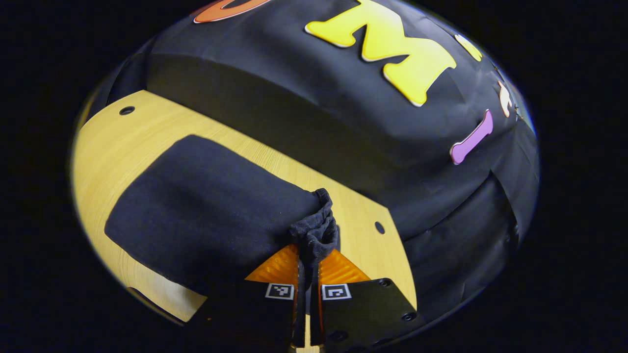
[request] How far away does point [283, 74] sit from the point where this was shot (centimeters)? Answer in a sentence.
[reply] The z-distance from the camera to point [283, 74] is 25.9 cm.
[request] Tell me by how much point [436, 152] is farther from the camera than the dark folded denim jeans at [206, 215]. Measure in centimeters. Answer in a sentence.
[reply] From the camera, point [436, 152] is more distant than the dark folded denim jeans at [206, 215] by 24.3 cm.
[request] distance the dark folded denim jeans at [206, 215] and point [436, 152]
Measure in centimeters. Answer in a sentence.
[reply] The real-world distance between the dark folded denim jeans at [206, 215] and point [436, 152] is approximately 58.1 cm.
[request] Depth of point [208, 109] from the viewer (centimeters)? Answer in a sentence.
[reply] The range from the camera to point [208, 109] is 31.3 cm.
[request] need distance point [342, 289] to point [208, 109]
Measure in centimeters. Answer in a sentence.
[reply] From point [342, 289] to point [208, 109] it is 47.4 cm.
